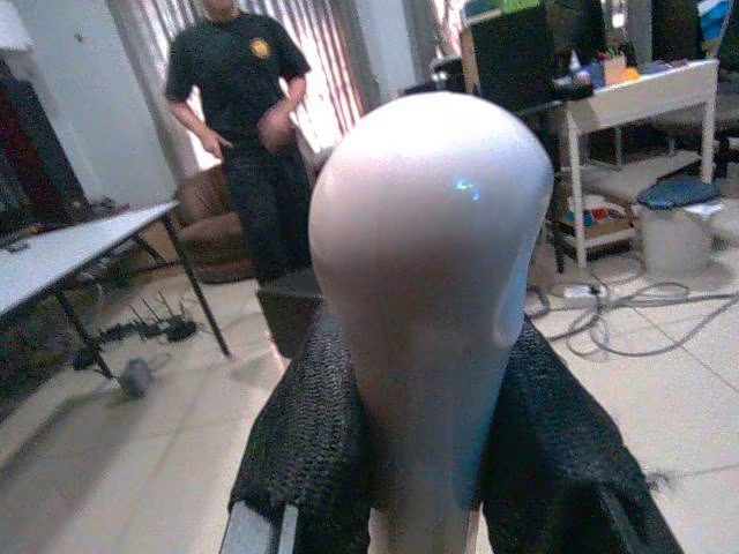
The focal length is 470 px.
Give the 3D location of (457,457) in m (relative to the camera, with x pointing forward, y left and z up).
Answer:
(0.065, -0.012, -0.025)

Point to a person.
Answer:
[249,127]

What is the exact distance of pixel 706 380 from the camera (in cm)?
109.7

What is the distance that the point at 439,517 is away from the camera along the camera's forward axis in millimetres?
75

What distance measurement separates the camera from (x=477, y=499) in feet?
0.252

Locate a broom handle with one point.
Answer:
(432, 290)

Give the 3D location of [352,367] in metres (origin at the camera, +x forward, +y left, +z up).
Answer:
(0.063, 0.003, -0.012)

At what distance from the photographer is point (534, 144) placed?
0.232 feet

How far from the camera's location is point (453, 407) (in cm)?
6.0

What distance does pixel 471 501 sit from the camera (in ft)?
0.247

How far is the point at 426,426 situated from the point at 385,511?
2.3 centimetres

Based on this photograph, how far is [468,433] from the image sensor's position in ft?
0.207

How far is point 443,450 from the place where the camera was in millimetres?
64
